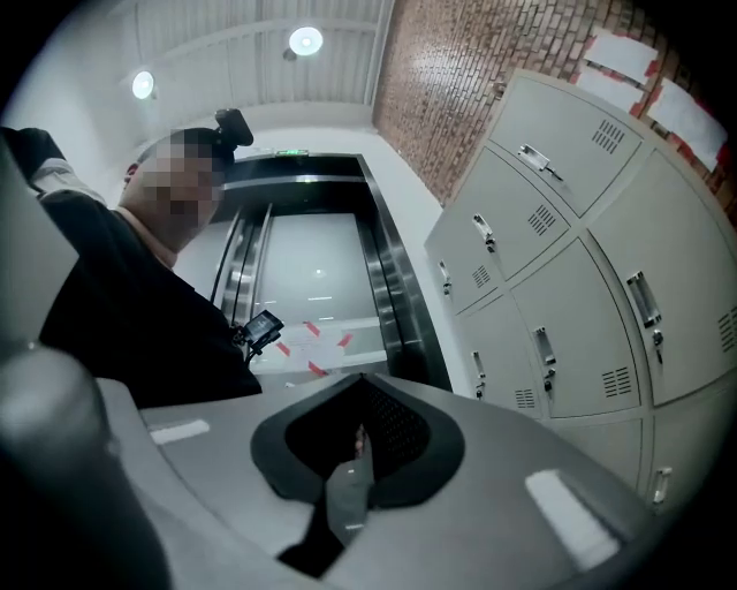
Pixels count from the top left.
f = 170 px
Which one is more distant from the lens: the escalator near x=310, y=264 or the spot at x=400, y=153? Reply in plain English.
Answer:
Between the escalator near x=310, y=264 and the spot at x=400, y=153, the greater distance from the camera belongs to the spot at x=400, y=153.
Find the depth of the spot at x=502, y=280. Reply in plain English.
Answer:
The range from the camera to the spot at x=502, y=280 is 49.1 cm.
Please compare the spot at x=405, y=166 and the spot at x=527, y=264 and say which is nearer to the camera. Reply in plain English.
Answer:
Of the two, the spot at x=405, y=166 and the spot at x=527, y=264, the one nearest the camera is the spot at x=527, y=264.
